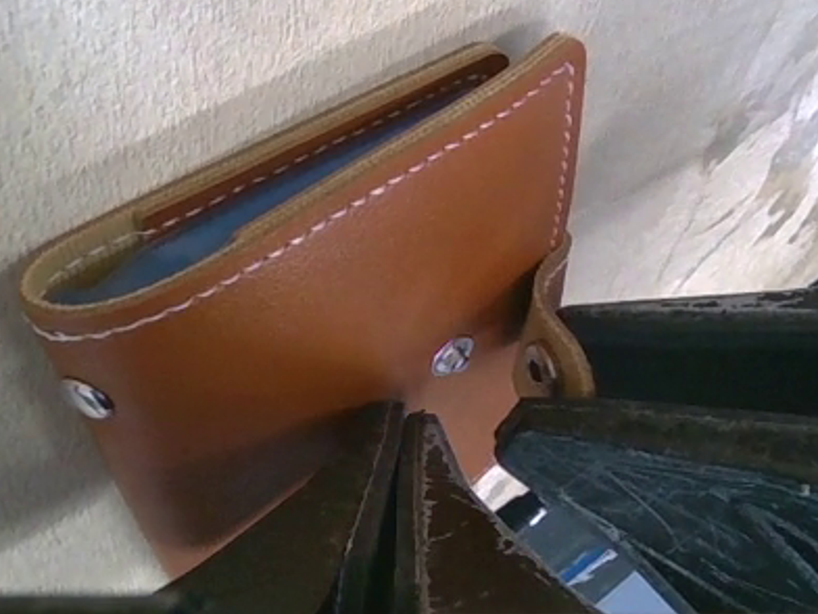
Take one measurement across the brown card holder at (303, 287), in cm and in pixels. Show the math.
Actual span ≈ 7.7 cm
Edge pixels: (95, 436), (566, 218)
Span in pixels = sqrt((566 - 95)^2 + (436 - 218)^2) = 519 px
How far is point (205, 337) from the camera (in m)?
0.10
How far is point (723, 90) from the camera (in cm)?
19.0
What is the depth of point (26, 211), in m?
0.10
